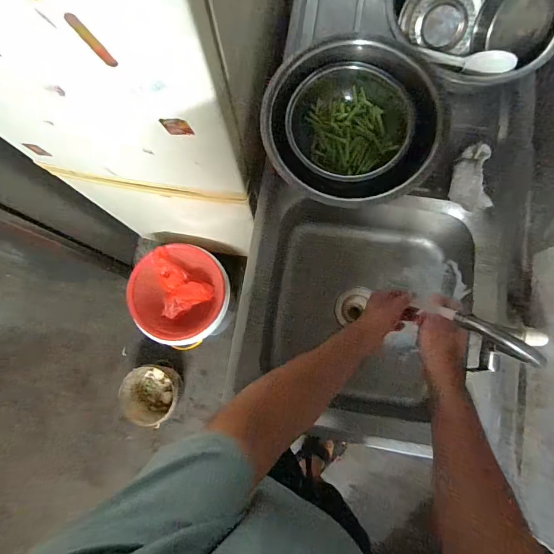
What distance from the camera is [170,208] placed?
129.8cm

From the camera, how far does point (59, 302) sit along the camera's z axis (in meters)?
1.621

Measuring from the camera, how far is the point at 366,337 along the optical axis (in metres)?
0.538

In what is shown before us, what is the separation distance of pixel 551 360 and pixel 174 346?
103.8 cm

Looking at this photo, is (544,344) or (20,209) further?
(20,209)

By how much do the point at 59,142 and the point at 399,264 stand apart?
0.781m

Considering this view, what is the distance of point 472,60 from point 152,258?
99.0 cm

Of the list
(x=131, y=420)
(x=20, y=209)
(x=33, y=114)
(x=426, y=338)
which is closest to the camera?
(x=426, y=338)

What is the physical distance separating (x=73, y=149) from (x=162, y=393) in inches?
40.39

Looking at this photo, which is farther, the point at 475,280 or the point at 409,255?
the point at 409,255

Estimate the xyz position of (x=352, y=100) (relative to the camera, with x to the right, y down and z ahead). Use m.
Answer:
(0.157, -0.366, 0.749)

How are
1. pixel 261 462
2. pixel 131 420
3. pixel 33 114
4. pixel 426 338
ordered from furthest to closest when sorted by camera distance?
1. pixel 131 420
2. pixel 33 114
3. pixel 426 338
4. pixel 261 462

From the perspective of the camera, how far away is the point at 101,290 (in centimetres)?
170.3

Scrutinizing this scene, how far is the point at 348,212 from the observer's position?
0.867m

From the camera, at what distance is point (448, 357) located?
18.98 inches

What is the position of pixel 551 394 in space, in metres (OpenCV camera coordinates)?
(0.437, 0.186, 0.573)

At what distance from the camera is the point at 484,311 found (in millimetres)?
708

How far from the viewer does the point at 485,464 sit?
41.7 cm

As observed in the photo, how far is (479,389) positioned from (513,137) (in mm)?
546

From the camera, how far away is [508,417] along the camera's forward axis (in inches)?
26.82

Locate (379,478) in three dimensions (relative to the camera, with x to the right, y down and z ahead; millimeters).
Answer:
(379, 741, 1328)

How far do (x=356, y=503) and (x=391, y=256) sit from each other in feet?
3.227
